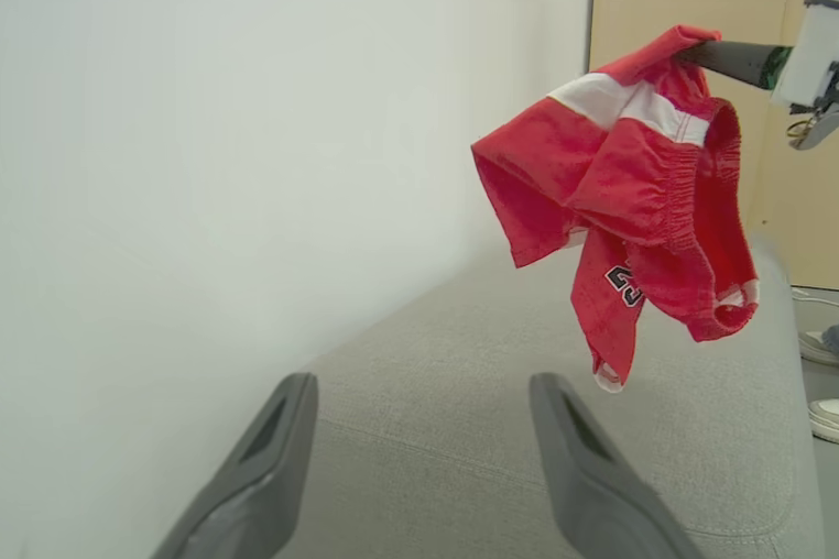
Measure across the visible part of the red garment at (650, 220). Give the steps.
True size ≈ 21.8 cm
Opposite edges: (581, 77), (709, 339)
Size in the image = √((709 - 581)² + (339 - 77)²) = 292 px
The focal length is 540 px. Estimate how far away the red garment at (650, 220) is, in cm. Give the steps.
Depth = focal length · true size / size in the image = 540 · 21.8 / 292 = 40.3 cm
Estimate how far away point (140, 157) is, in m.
0.644
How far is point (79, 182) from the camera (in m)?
0.592
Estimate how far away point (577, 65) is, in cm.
186.2
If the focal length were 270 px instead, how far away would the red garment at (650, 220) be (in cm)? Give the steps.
Depth = focal length · true size / size in the image = 270 · 21.8 / 292 = 20.2 cm
